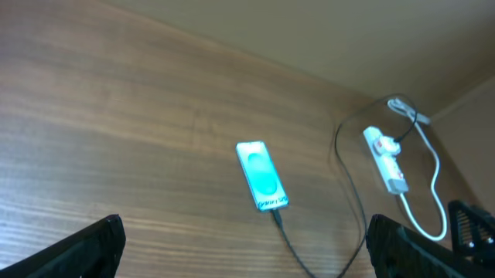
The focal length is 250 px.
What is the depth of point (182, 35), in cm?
65.8
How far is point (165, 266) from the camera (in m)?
0.343
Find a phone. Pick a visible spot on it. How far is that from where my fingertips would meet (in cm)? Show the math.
Where the fingertips would meet: pixel (245, 228), depth ≈ 9.5 cm
Phone: pixel (271, 197), depth ≈ 47.2 cm
Forward = object depth - fingertip depth = 47.2 - 9.5 = 37.7 cm
Right of the fingertips ≈ 4.4 cm
Down from the fingertips ≈ 7.5 cm
Total distance = √(forward² + right² + down²) = √(37.7² + 4.4² + 7.5²) = 38.7 cm
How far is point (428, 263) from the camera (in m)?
0.065
